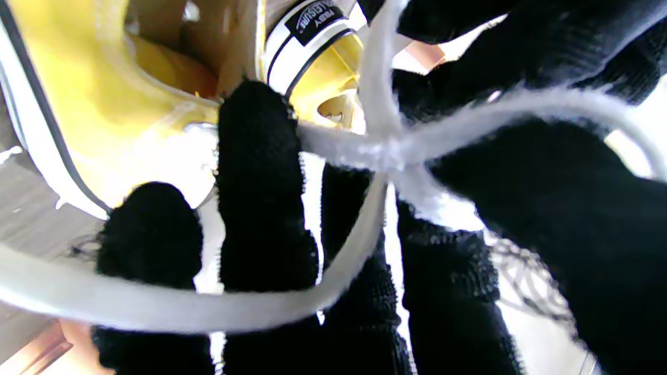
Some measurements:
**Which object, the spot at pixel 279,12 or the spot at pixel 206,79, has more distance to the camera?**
The spot at pixel 279,12.

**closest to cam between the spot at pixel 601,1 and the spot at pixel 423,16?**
The spot at pixel 601,1.

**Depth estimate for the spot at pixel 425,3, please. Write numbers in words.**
Five inches.

